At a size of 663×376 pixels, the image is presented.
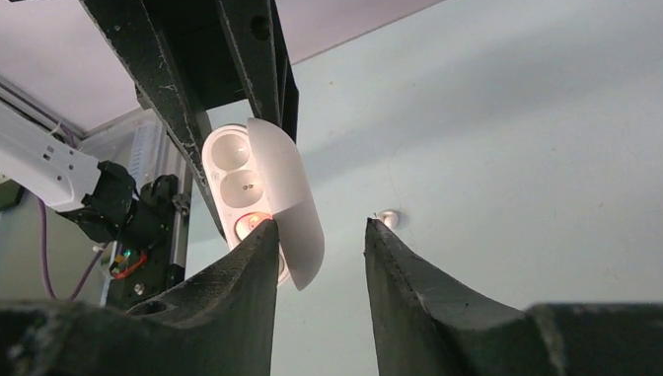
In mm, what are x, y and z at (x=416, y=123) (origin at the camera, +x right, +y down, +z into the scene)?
(109, -82, 544)

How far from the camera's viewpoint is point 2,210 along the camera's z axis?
85.6 centimetres

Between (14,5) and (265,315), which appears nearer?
(265,315)

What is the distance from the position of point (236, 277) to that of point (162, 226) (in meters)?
0.571

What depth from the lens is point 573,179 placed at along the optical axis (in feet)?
1.411

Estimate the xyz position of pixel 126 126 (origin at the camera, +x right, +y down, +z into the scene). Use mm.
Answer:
(-398, -119, 812)

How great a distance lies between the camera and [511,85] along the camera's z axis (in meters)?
0.515

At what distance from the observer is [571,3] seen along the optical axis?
538 mm

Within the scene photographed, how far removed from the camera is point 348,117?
23.45 inches

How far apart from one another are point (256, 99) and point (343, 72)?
500mm

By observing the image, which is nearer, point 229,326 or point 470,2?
point 229,326

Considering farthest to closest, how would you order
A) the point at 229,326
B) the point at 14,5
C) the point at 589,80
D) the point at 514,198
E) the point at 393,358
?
1. the point at 14,5
2. the point at 589,80
3. the point at 514,198
4. the point at 393,358
5. the point at 229,326

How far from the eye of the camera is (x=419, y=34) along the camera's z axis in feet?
2.036

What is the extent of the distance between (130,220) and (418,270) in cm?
55.9

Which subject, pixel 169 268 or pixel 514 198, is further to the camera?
pixel 169 268

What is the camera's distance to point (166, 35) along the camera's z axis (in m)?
0.164

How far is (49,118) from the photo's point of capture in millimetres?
810

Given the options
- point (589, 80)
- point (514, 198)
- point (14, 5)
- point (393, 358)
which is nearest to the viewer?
point (393, 358)

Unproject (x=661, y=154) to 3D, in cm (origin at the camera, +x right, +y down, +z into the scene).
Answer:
(31.7, -3.2, 40.9)

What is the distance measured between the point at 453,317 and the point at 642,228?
41.3 cm

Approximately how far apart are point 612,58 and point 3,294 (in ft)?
3.186

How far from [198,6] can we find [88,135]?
0.816m

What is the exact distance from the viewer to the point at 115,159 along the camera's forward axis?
2.539 ft
